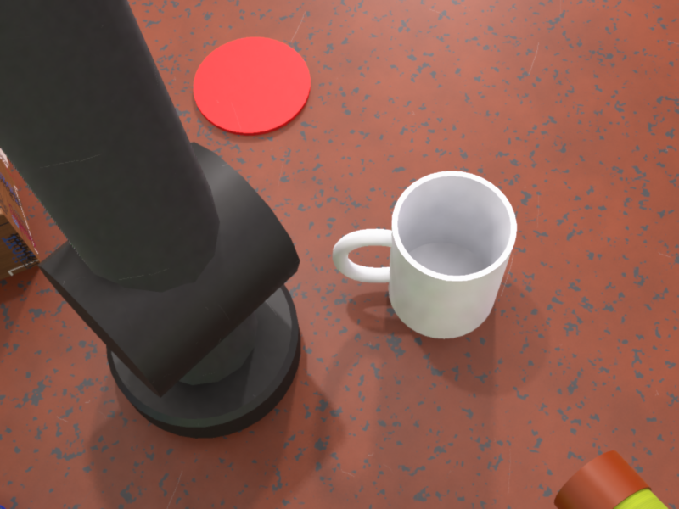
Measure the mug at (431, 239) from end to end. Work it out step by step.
Real span ≈ 8.4 cm
Endpoints: (394, 210), (497, 292)
Apparent span = √((497 - 394)² + (292 - 210)²) = 132 px
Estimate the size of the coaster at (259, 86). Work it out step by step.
Real span ≈ 8.9 cm
Endpoints: (193, 86), (310, 86)
Apparent span = 310 - 193 = 117 px
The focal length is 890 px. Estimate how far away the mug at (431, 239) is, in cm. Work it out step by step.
Distance from the camera = focal length · real span / apparent span = 890 · 8.4 / 132 = 56.6 cm
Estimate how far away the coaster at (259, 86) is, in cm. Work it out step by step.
Distance from the camera = focal length · real span / apparent span = 890 · 8.9 / 117 = 67.7 cm
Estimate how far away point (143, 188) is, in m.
0.370
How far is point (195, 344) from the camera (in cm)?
44.8
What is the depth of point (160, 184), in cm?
37.8
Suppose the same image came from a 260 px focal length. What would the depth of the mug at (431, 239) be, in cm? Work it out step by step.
Distance from the camera = focal length · real span / apparent span = 260 · 8.4 / 132 = 16.5 cm
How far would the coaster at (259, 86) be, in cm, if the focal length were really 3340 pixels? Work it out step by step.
Distance from the camera = focal length · real span / apparent span = 3340 · 8.9 / 117 = 254.1 cm
